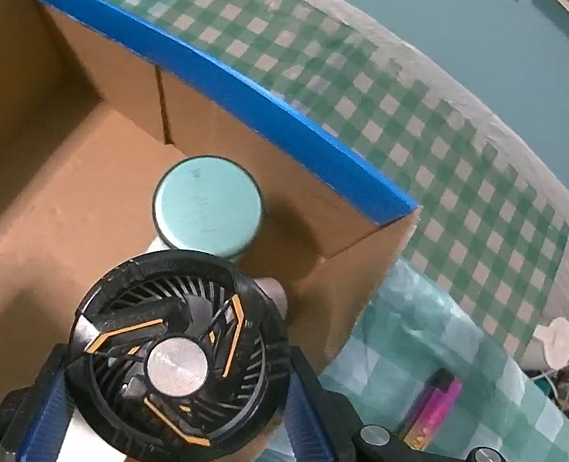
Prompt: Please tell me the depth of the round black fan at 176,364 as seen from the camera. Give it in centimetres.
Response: 10.0 centimetres

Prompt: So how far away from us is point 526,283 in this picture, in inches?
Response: 26.2 inches

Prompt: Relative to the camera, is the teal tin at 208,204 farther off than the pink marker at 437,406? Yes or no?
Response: no

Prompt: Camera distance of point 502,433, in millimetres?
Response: 251 millimetres

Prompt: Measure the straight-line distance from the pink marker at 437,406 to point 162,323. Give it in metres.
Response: 0.208 metres

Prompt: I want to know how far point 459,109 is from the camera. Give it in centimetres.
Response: 70.8 centimetres

